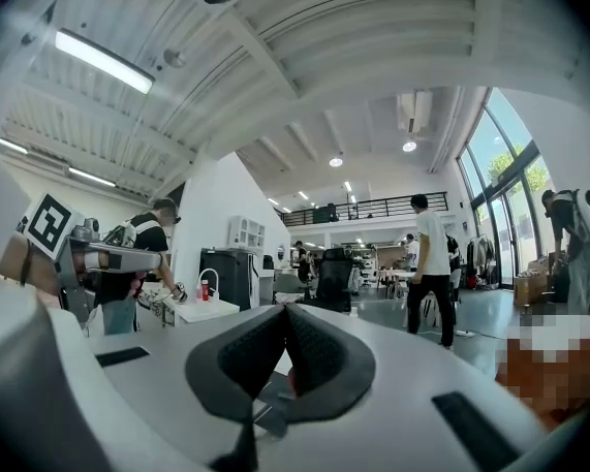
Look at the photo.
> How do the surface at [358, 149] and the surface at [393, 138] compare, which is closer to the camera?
The surface at [393, 138].
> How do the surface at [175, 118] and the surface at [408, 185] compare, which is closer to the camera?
The surface at [175, 118].
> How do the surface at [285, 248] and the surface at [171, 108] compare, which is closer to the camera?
The surface at [171, 108].
